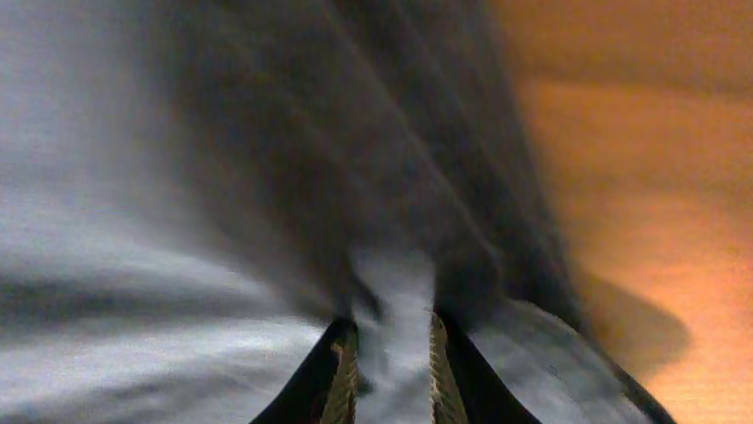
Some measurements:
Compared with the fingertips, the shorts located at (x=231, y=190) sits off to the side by 3 centimetres left.
